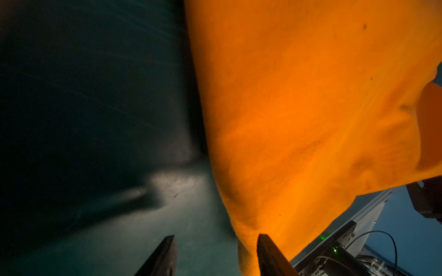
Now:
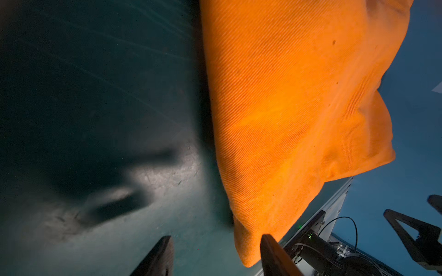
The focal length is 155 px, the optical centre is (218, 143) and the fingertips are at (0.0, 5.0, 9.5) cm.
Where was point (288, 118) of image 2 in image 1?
[301, 125]
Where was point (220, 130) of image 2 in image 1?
[212, 140]
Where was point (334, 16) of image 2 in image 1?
out of view
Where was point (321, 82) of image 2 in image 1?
[347, 80]
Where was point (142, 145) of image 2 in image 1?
[130, 158]
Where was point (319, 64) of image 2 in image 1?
[343, 56]
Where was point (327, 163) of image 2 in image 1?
[357, 172]
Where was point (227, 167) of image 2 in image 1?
[222, 181]
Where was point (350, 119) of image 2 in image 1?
[389, 119]
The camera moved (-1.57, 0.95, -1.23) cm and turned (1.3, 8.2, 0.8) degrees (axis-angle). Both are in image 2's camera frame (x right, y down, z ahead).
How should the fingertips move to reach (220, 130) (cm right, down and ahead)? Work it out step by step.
In image 1: (212, 140)
Lens distortion: small
Corrected for the turn = (212, 140) rotated by (-1.3, -8.2, -0.8) degrees = (189, 144)
Parallax in x = 189 − 220 = -31 px
Pixels from centre = 189 − 218 = -29 px
Depth = (focal length × move right − pixels from centre × move ahead) / parallax = (155 × (-1.57) − (-29) × (-1.23)) / (-31) = (-243.35 − 35.67) / (-31) = -279.02 / (-31) = 9.0 cm
Right of the camera = (x − centre x) × depth / focal length = (220 − 218) × 9.0 / 155 = 0.1 cm
Down from the camera = (y − centre y) × depth / focal length = (130 − 143) × 9.0 / 155 = -0.8 cm
From the fingertips = (right, down, depth) − fingertips = (0.1, -0.8, 9.0) − (0.0, 5.0, 9.5) = (0.1, -5.8, -0.5) cm
Between the fingers? no
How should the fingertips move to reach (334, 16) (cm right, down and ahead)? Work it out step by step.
In image 1: out of view, so can't triangulate
Depth ≈ 9.3 cm
Right of the camera ≈ 7.0 cm
Down from the camera ≈ -7.2 cm
From the fingertips = (right, down, depth) − fingertips = (7.0, -7.2, 9.3) − (0.0, 5.0, 9.5) = (7.0, -12.2, -0.2) cm
Between the fingers? no
